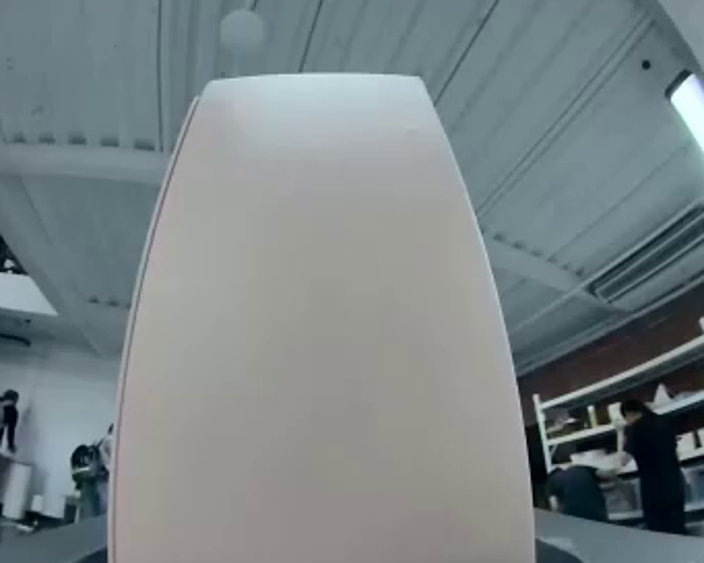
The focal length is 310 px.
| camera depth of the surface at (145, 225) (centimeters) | 228.7 |
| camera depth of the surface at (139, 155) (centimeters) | 175.8 |
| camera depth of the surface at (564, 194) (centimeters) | 227.2 |
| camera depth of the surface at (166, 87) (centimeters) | 151.5 |
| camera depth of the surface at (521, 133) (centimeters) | 190.4 |
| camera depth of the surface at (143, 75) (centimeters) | 143.0 |
